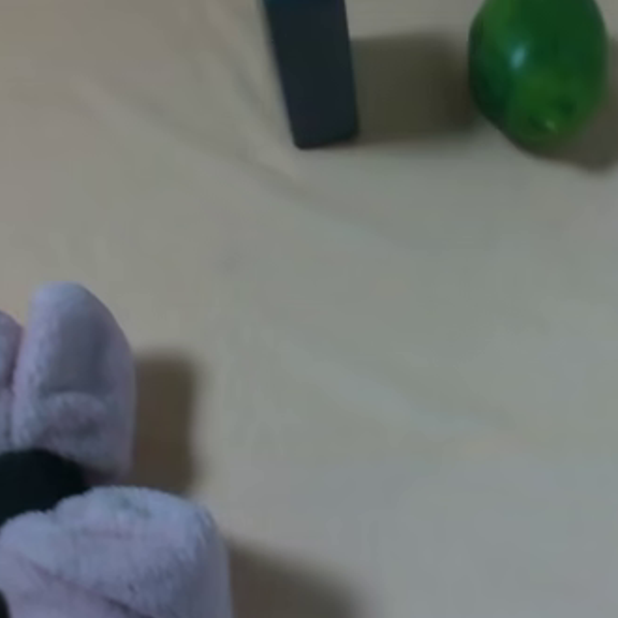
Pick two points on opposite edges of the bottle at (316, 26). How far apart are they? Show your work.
Real size: about 3.4 cm
Endpoints: (267, 38), (346, 20)
Apparent size = sqrt((346 - 267)^2 + (38 - 20)^2) = 81 px
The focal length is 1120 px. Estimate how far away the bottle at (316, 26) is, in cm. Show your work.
Distance from the camera = focal length * real size / apparent size = 1120 * 3.4 / 81 = 47.0 cm
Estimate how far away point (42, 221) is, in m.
0.528
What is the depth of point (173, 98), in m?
0.556
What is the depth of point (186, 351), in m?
0.497
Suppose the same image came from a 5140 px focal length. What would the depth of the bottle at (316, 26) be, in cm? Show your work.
Distance from the camera = focal length * real size / apparent size = 5140 * 3.4 / 81 = 215.8 cm
